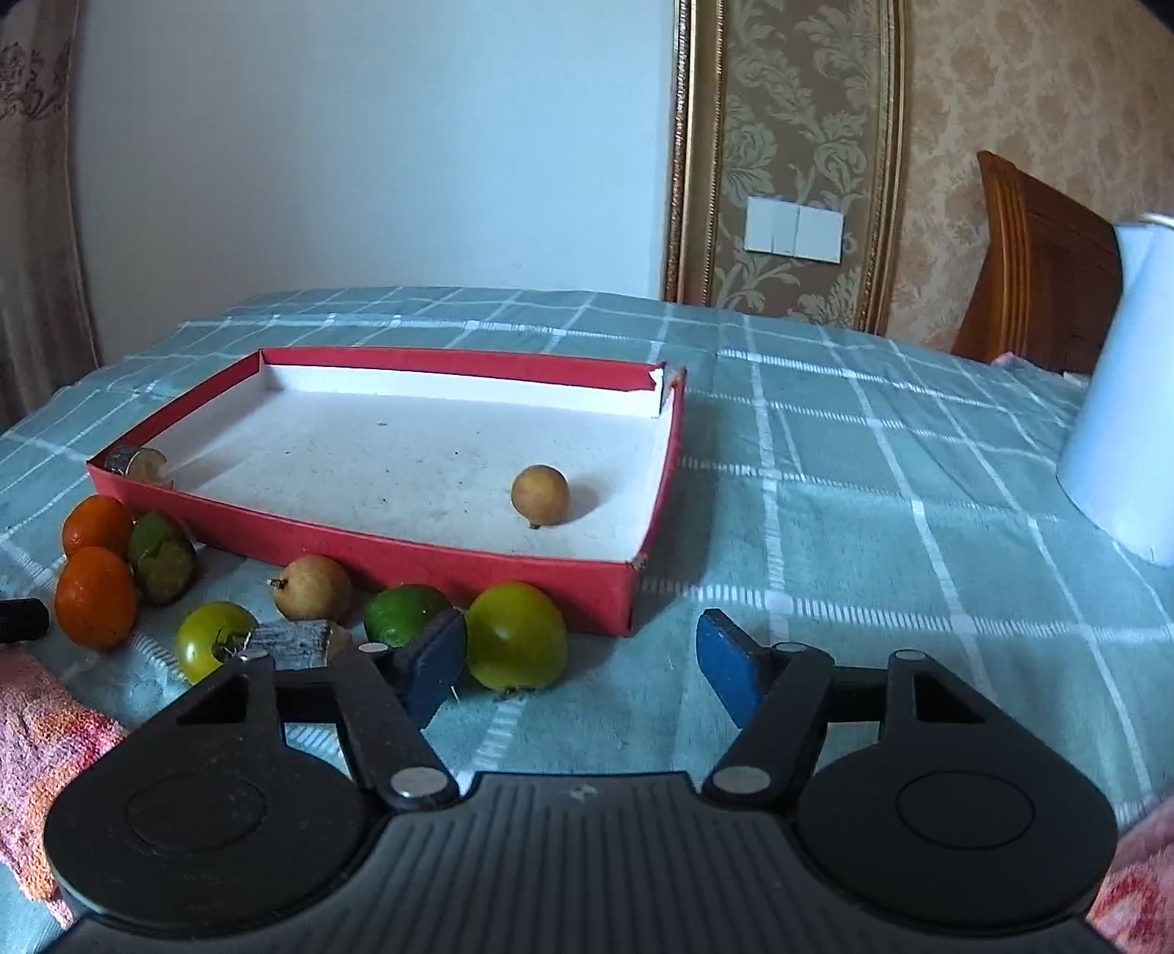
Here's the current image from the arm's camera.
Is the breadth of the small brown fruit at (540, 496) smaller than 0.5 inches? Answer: Nope
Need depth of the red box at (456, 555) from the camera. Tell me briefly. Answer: 7.0 inches from the camera.
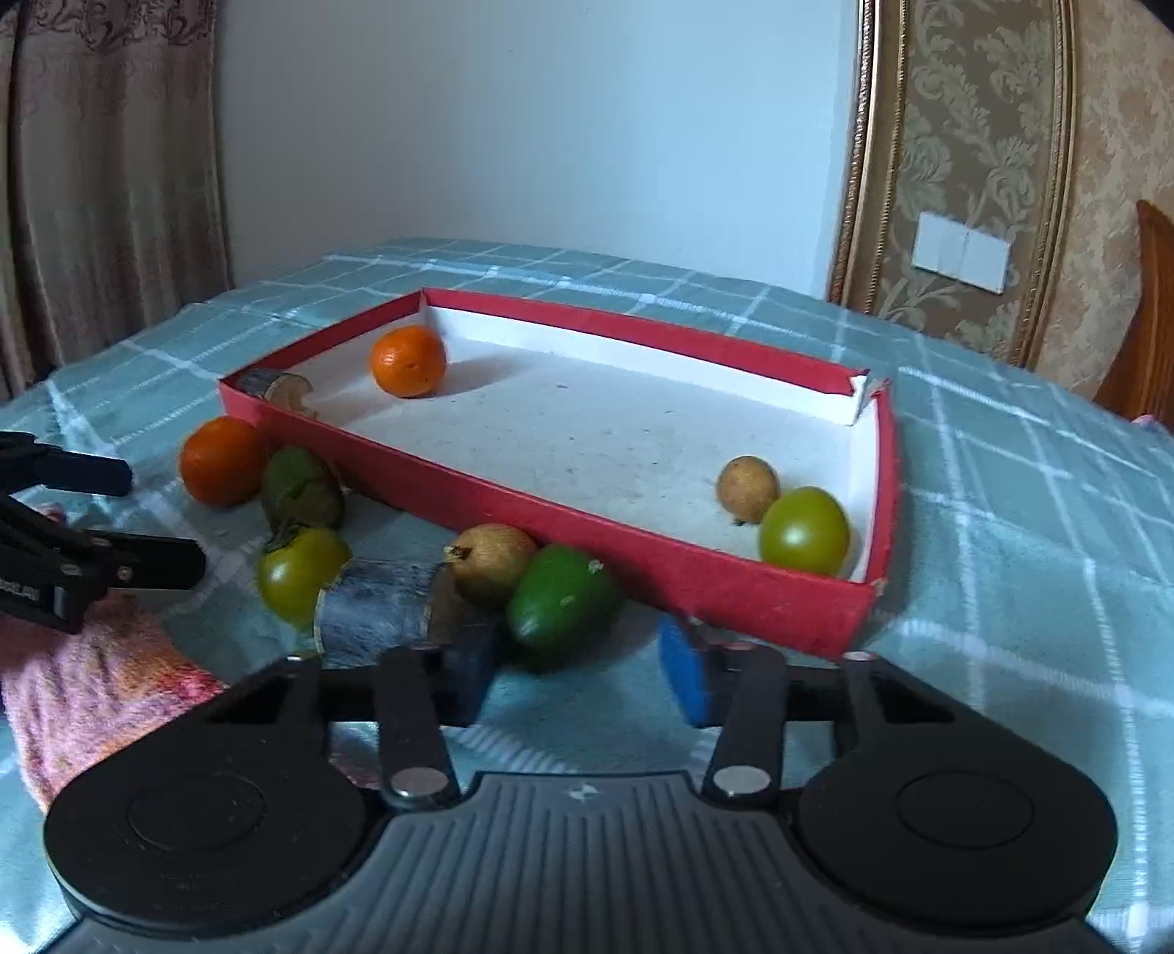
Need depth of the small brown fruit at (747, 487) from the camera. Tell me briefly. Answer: 8.2 inches from the camera.
